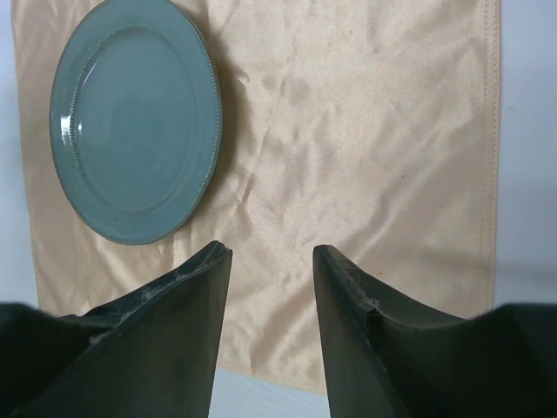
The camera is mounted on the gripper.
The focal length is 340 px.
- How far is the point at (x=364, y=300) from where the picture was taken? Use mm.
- 81 mm
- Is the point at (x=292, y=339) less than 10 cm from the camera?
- no
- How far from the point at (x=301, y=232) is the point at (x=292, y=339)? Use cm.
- 8.3 cm
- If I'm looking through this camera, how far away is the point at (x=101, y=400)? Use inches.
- 1.9 in
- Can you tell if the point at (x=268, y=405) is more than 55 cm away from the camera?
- no
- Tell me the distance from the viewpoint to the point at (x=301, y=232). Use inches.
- 9.9 in
